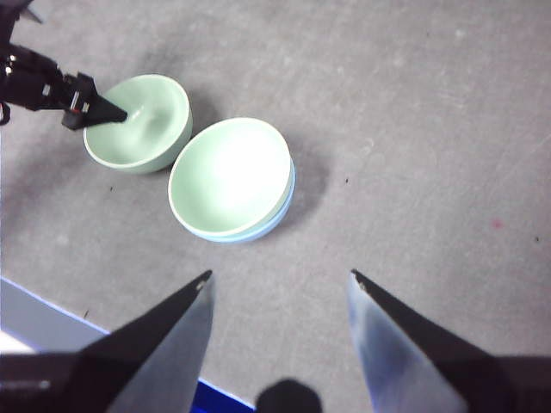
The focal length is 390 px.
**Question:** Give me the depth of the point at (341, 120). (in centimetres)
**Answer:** 48.1 cm or so.

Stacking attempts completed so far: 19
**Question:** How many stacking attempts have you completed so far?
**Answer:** 19 attempts

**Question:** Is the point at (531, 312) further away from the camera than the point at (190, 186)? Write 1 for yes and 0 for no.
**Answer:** 0

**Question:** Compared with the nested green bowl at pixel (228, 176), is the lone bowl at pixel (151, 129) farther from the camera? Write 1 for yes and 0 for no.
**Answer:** 1

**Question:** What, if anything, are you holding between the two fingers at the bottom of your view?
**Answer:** I'm not holding anything between those fingers.

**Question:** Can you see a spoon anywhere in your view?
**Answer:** No, I don't see a spoon.

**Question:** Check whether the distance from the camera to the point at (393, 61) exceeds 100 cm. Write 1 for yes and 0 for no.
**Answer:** 0

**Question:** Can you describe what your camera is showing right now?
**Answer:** I see a pale green bowl with a black gripper at its edge, next to another pale green bowl stacked in a light blue one, on a speckled grey surface with my own open gripper fingers at the bottom.

